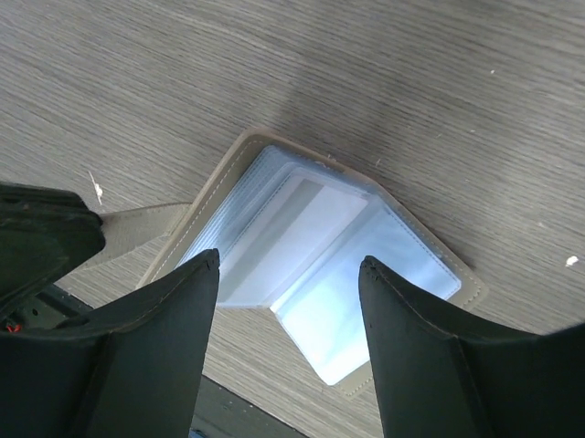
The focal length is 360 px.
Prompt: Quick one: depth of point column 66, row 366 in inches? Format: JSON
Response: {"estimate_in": 2.0}

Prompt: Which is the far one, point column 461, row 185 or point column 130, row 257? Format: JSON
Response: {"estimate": "point column 130, row 257"}

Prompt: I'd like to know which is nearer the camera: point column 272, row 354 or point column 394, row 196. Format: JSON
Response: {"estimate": "point column 394, row 196"}

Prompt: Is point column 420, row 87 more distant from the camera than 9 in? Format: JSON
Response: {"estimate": false}

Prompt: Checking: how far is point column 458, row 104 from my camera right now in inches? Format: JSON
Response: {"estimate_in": 6.4}

